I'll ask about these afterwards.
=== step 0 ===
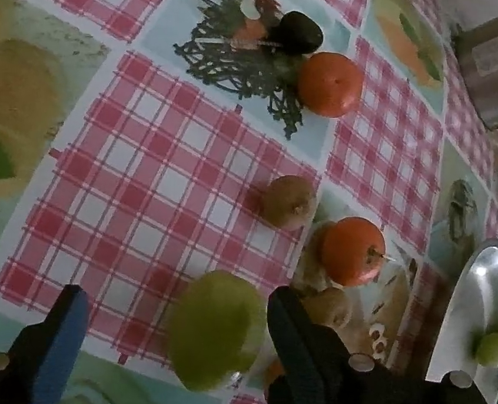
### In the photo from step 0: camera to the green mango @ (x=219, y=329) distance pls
128 mm

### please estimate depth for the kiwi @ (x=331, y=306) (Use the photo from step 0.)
174 mm

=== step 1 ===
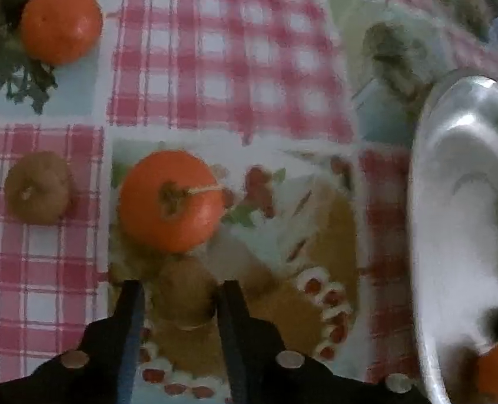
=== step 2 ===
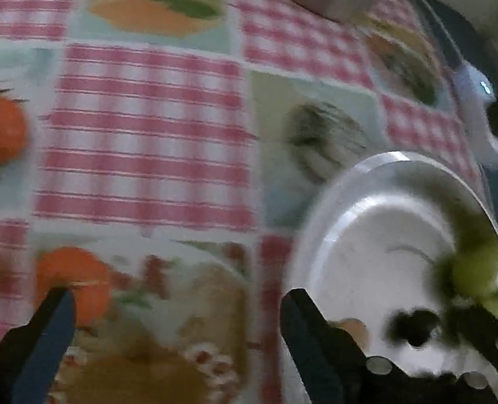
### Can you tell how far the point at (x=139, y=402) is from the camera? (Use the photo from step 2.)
152 mm

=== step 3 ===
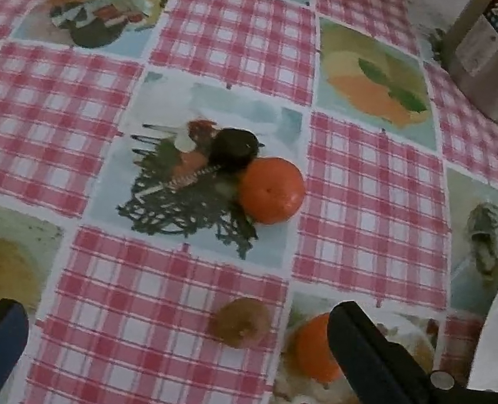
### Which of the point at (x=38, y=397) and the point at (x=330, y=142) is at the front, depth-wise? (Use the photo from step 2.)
the point at (x=38, y=397)

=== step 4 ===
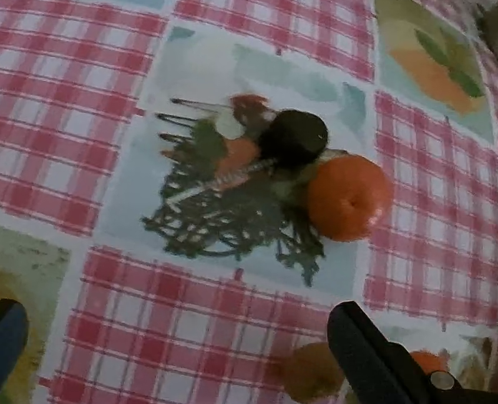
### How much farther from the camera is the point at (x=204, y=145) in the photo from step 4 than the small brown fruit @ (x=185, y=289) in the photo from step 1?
43 mm

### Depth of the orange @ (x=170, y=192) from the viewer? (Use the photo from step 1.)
112 mm

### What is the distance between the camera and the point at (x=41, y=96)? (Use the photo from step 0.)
127 mm

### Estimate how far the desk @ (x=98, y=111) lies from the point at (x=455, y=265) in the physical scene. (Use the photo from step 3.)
276 mm

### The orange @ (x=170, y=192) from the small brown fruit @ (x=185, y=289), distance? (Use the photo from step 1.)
33 mm

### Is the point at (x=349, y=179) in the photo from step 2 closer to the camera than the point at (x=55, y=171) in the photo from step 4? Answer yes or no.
no

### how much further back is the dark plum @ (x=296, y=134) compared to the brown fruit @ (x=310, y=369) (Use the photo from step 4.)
28 mm

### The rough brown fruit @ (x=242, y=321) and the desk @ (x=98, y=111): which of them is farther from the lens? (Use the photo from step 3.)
the desk

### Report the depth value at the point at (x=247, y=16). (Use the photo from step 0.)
189 mm

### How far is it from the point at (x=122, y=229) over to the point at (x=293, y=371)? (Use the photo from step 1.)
88 mm

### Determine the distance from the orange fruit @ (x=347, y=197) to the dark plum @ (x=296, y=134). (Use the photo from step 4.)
35 mm

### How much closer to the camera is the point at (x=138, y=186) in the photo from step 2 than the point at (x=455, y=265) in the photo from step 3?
48 mm

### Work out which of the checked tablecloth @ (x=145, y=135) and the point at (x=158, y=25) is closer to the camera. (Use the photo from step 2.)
the checked tablecloth @ (x=145, y=135)

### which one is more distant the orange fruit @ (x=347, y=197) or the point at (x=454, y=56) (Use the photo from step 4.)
the point at (x=454, y=56)

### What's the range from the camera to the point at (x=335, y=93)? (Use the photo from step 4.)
189 mm

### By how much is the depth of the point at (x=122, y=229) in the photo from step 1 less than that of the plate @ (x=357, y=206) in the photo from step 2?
94 mm

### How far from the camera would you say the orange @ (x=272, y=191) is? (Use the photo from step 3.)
191 mm

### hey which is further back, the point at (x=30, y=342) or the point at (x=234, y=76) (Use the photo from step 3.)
the point at (x=234, y=76)

